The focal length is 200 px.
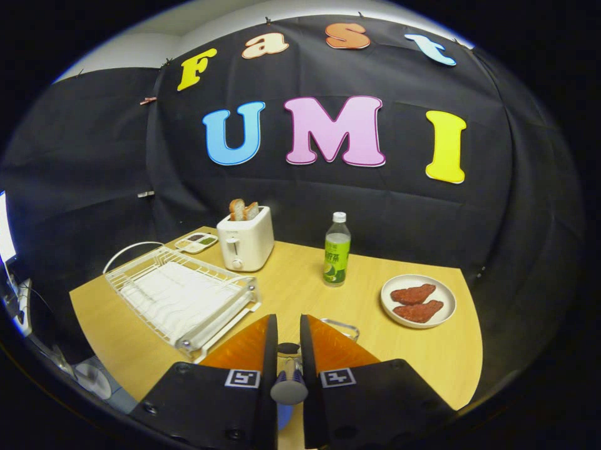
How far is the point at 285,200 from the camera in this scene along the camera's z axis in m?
0.774

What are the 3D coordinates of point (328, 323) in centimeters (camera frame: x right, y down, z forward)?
(6.2, 23.6, 38.2)

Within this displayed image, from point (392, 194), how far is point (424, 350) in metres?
0.556

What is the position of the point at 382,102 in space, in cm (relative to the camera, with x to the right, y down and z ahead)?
(28.1, -47.8, 53.3)

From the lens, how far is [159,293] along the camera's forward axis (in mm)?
432

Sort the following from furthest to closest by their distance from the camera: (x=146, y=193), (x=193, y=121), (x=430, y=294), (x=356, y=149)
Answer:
(x=146, y=193)
(x=193, y=121)
(x=356, y=149)
(x=430, y=294)

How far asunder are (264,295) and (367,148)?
60.4 centimetres

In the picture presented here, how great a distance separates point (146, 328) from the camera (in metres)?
0.319

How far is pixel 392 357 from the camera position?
0.884 ft

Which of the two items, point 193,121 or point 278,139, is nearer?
point 278,139

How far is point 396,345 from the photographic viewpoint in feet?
0.972

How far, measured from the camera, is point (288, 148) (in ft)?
2.267

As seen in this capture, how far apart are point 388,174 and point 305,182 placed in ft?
0.972

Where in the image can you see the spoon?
(288, 387)

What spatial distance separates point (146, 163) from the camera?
2.828ft

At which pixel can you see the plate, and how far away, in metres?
(418,300), 0.398 metres

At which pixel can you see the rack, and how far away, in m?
(179, 297), 0.431 m

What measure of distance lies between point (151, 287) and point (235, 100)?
2.764ft

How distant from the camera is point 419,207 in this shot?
636mm

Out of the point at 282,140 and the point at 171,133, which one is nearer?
the point at 282,140
